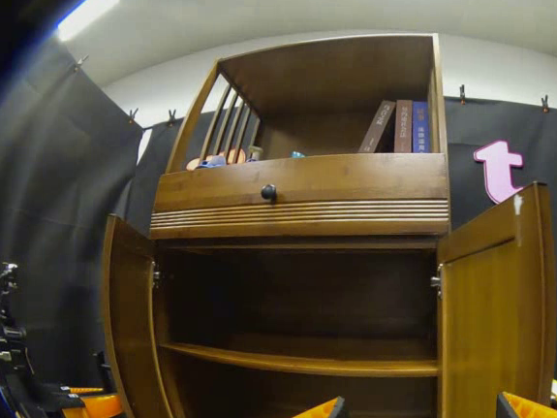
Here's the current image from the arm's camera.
depth offset the surface at (226, 92) relative to the surface at (361, 222):
44.6 centimetres
depth offset the surface at (492, 61) relative to the surface at (251, 142):
57.1 centimetres
depth offset the surface at (452, 56) relative to the surface at (469, 369):
153.9 centimetres
depth reading for the surface at (539, 237):
14.6 centimetres
line length the surface at (469, 369) to the surface at (539, 237):
23.0 centimetres
